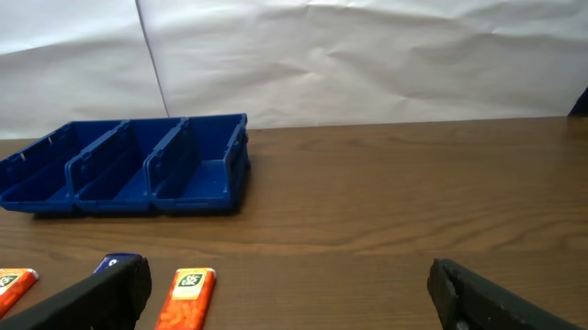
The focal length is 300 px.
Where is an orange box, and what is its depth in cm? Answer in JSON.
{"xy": [182, 315], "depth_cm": 25.0}
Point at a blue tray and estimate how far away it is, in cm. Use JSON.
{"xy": [162, 164], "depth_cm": 37.6}
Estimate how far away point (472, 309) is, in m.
0.08
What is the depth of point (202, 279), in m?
0.28
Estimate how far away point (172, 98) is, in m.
0.58
